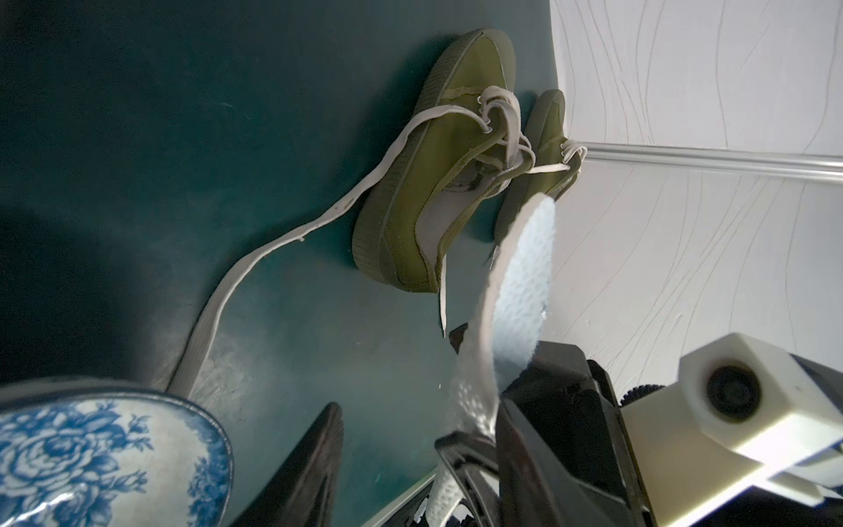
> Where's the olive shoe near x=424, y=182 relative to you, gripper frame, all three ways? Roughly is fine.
Right 0 centimeters / up 4 centimeters / forward 15 centimeters.
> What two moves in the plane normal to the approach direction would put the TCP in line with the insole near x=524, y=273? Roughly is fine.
Right 4 centimeters / up 3 centimeters.
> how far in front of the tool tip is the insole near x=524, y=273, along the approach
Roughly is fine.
3 centimeters.
